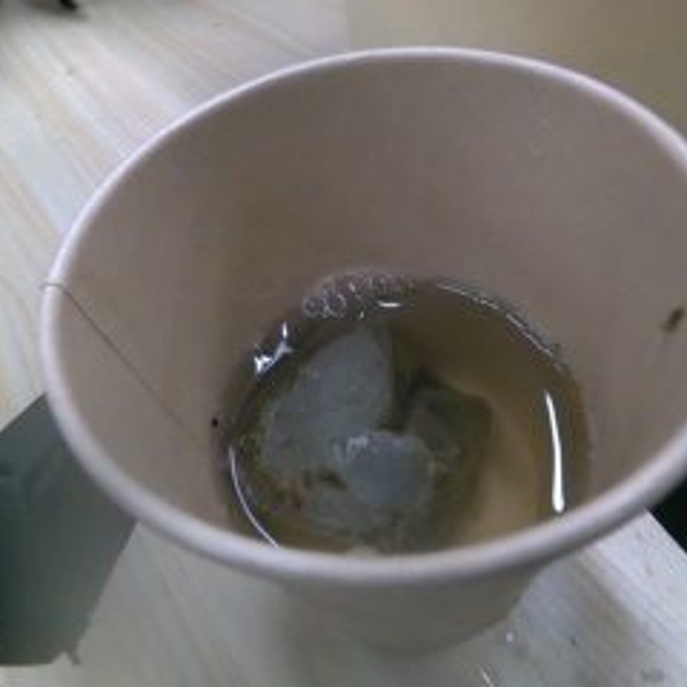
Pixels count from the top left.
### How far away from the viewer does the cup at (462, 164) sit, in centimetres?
8.7

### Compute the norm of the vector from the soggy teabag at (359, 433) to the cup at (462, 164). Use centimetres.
4.0

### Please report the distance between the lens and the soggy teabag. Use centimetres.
8.8

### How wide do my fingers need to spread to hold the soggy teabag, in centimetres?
3.4

